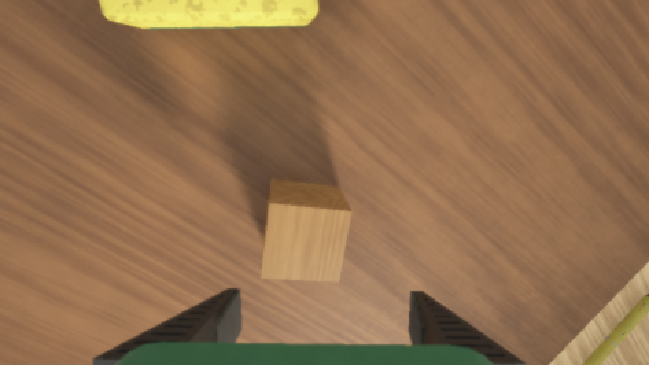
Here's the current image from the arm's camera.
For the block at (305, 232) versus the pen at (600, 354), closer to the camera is the block.
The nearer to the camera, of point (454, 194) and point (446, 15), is point (446, 15).
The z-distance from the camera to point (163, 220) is 0.183 metres.
